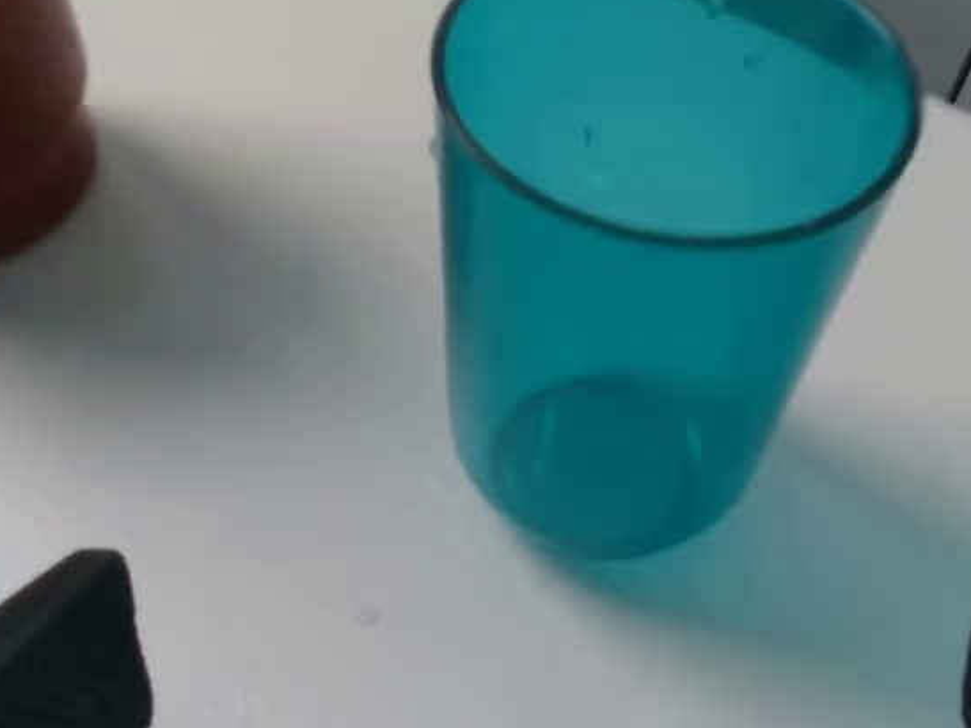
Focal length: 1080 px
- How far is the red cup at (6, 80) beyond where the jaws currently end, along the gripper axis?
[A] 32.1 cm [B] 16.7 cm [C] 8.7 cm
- [B] 16.7 cm
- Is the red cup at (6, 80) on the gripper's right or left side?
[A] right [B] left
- [B] left
